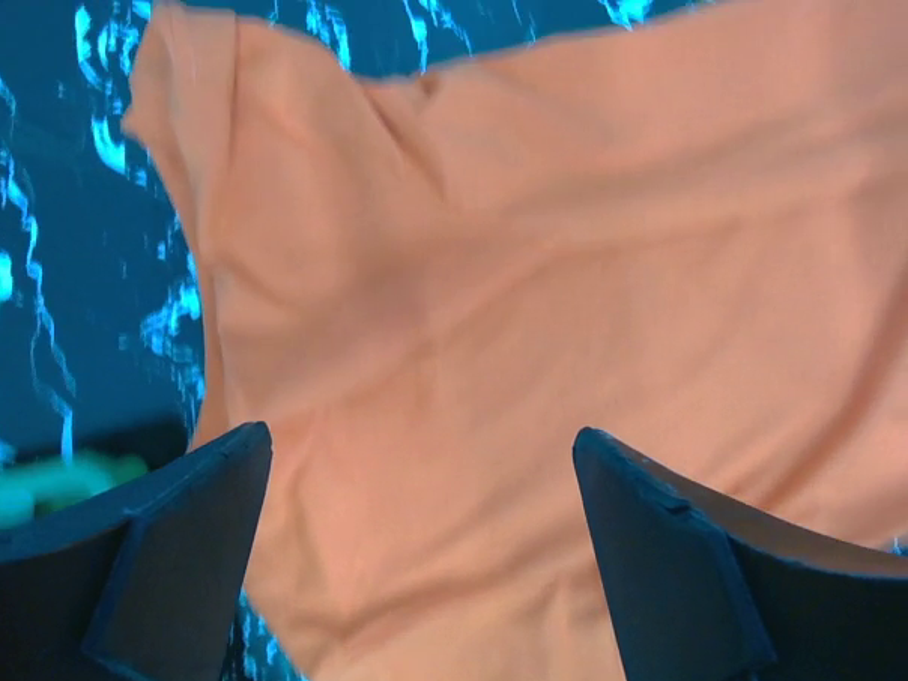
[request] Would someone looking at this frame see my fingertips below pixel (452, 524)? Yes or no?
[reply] No
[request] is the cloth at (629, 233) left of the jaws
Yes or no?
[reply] No
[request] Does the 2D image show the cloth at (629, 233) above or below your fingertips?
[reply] Above
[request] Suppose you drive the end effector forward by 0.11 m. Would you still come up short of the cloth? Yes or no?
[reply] Yes
